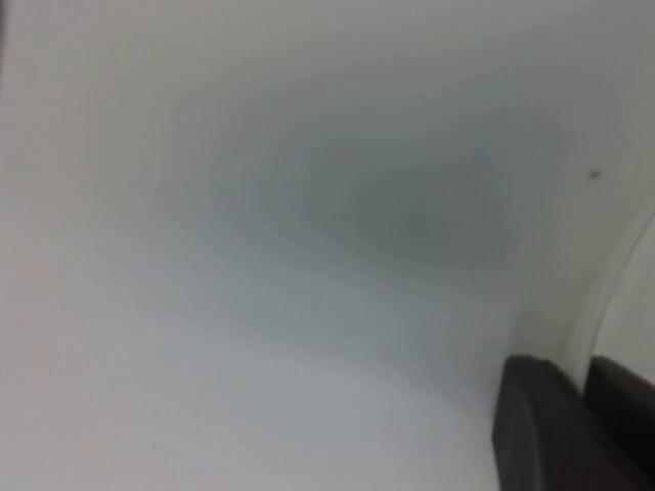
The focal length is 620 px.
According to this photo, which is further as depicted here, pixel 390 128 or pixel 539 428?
pixel 390 128

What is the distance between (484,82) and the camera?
0.404 ft

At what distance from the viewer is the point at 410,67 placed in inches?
4.84

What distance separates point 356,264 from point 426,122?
0.032 metres

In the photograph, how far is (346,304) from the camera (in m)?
0.125

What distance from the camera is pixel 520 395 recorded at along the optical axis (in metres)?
0.106

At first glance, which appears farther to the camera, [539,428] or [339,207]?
[339,207]

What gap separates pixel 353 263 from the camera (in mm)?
125

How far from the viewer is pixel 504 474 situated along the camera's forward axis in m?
0.116

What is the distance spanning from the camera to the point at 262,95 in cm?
12.3

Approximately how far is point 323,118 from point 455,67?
0.092 ft

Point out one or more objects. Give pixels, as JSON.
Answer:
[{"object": "blurred white plate", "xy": [308, 205]}]

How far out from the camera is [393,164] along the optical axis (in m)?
0.124

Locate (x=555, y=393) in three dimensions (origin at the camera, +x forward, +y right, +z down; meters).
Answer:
(0.095, 0.035, 0.021)

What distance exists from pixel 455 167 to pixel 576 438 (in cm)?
5.9

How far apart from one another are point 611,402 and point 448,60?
0.229 ft

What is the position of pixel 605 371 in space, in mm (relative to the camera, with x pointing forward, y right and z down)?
(103, 47, 20)
